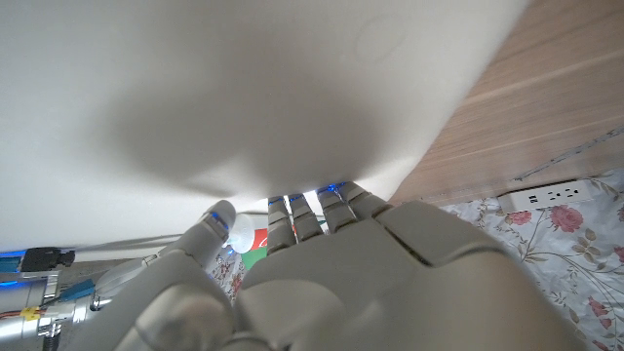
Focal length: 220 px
From the lens, the surface at [190, 16] is about 0.043m away.
The depth of the surface at [562, 283] is 0.515m.
Relative to the camera, the surface at [516, 229] is deeper than the surface at [211, 21] by 0.532m.
The surface at [546, 285] is at a depth of 0.528m.
Measured in 3D, the distance from the surface at [562, 283] to the surface at [516, 229] is 0.130m.
The estimated depth of the surface at [196, 18] from the camera is 0.043m.
